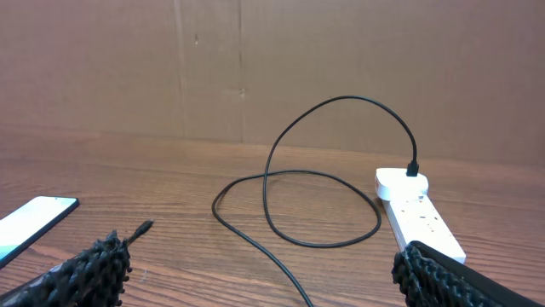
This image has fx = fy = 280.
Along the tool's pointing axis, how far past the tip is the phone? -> approx. 0.231 m
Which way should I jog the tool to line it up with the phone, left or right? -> left
